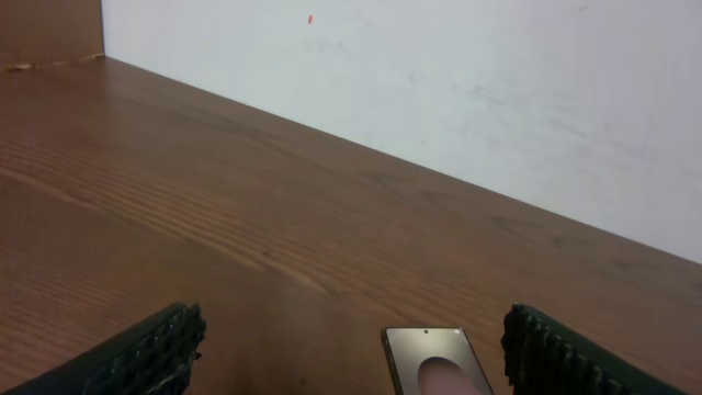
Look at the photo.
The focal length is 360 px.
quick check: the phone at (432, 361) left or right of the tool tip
right
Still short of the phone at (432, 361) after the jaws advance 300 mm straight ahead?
No
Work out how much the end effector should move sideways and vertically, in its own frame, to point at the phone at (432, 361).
62 mm right, then 167 mm down
